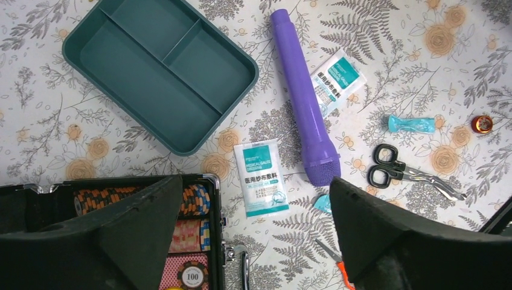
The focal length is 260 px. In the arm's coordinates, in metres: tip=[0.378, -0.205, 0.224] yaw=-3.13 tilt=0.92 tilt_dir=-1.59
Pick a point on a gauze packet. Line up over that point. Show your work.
Gauze packet: pixel (261, 179)
Going straight down, the gripper lands at: (249, 168)
Gap right in the picture ~ 0.016 m
Gap up in the picture ~ -0.015 m
Picture right, in the arm's axes = (cos(yaw), sin(yaw)) = (cos(-3.13), sin(-3.13)) = (-1.000, -0.012)
Picture up, in the arm's axes = (-sin(yaw), cos(yaw)) = (0.012, -1.000)
Move = gap right * picture right + gap up * picture up = 0.016 * (-1.000, -0.012) + (-0.015) * (0.012, -1.000) = (-0.016, 0.015) m
New position = tip + move = (0.378, -0.205) + (-0.016, 0.015) = (0.362, -0.190) m
Distance to move = sqrt((-0.016)**2 + 0.015**2) = 0.022 m
Lined up to begin with (within 0.02 m)? 0.022 >= 0.02, so no
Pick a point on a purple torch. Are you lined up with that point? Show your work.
Purple torch: pixel (304, 96)
Going straight down, the gripper lands at: (249, 168)
Gap right in the picture ~ 0.068 m
Gap up in the picture ~ 0.090 m
Picture right, in the arm's axes = (cos(yaw), sin(yaw)) = (cos(-3.13), sin(-3.13)) = (-1.000, -0.012)
Picture up, in the arm's axes = (-sin(yaw), cos(yaw)) = (0.012, -1.000)
Move = gap right * picture right + gap up * picture up = 0.068 * (-1.000, -0.012) + 0.090 * (0.012, -1.000) = (-0.067, -0.091) m
New position = tip + move = (0.378, -0.205) + (-0.067, -0.091) = (0.311, -0.296) m
Distance to move = sqrt((-0.067)**2 + (-0.091)**2) = 0.113 m
Lined up (within 0.02 m)? 0.113 >= 0.02, so no
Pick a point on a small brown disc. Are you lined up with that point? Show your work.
Small brown disc: pixel (482, 124)
Going straight down, the gripper lands at: (249, 168)
Gap right in the picture ~ 0.329 m
Gap up in the picture ~ 0.060 m
Picture right, in the arm's axes = (cos(yaw), sin(yaw)) = (cos(-3.13), sin(-3.13)) = (-1.000, -0.012)
Picture up, in the arm's axes = (-sin(yaw), cos(yaw)) = (0.012, -1.000)
Move = gap right * picture right + gap up * picture up = 0.329 * (-1.000, -0.012) + 0.060 * (0.012, -1.000) = (-0.328, -0.064) m
New position = tip + move = (0.378, -0.205) + (-0.328, -0.064) = (0.050, -0.269) m
Distance to move = sqrt((-0.328)**2 + (-0.064)**2) = 0.334 m
Lined up (within 0.02 m)? 0.334 >= 0.02, so no
